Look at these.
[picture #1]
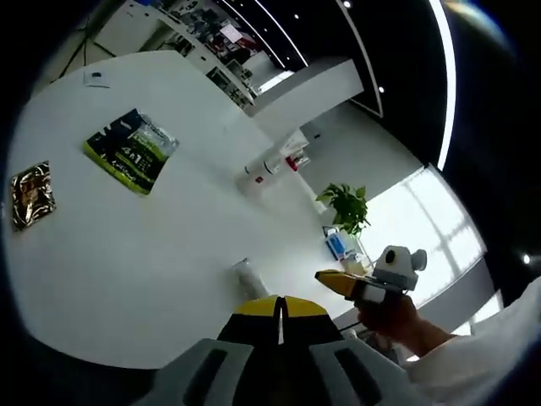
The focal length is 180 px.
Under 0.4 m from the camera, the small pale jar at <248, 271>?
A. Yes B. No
A.

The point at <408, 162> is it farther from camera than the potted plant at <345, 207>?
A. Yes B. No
A.

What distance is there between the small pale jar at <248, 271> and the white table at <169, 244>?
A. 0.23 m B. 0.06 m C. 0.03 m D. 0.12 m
D.

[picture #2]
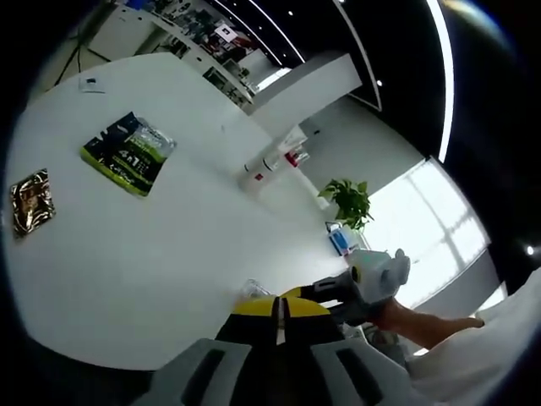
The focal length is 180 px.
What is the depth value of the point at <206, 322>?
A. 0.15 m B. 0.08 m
A.

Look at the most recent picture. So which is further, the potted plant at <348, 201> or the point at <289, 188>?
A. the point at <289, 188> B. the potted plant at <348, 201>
B.

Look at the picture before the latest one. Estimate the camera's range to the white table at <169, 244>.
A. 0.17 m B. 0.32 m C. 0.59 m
A.

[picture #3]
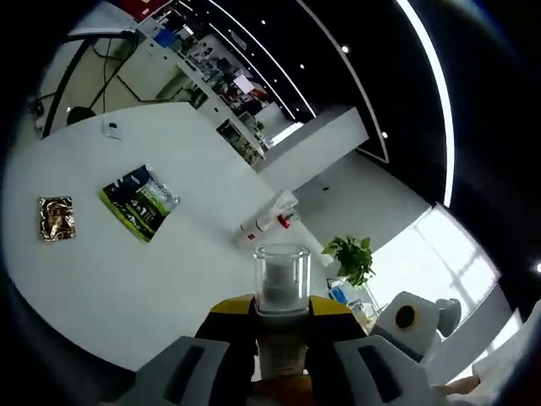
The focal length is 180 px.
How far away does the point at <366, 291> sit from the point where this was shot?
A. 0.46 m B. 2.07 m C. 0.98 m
B.

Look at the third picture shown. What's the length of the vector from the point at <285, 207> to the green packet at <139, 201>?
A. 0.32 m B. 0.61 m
A.

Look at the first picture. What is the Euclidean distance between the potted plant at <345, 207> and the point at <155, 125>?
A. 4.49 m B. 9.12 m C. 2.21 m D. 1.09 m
D.

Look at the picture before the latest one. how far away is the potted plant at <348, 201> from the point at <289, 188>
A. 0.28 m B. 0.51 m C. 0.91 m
B.

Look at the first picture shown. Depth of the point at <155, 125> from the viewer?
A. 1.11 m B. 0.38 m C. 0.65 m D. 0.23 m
D.

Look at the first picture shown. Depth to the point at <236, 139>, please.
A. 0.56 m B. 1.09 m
A.

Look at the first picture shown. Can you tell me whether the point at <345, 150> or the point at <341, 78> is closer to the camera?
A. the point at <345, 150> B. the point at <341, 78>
B.

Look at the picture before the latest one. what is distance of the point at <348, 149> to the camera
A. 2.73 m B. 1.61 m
A.

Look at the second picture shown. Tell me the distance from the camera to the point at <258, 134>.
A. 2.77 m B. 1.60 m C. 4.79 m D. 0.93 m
D.

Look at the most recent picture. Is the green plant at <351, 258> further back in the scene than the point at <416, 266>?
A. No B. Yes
A.

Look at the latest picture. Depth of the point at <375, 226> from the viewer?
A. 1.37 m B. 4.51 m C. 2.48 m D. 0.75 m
C.

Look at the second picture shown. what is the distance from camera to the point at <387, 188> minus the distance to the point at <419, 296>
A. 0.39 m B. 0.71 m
B.

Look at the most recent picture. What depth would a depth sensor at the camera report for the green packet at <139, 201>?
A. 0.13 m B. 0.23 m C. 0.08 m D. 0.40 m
B.

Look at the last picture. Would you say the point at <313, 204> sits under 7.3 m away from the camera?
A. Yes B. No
A.

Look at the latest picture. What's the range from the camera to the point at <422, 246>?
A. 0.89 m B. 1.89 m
B.

